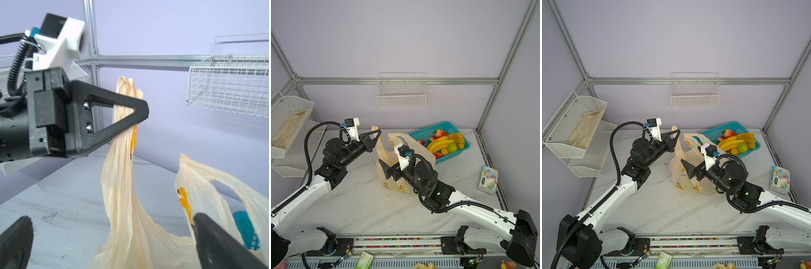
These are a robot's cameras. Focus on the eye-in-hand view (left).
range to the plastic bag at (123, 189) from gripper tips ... 6.7 cm
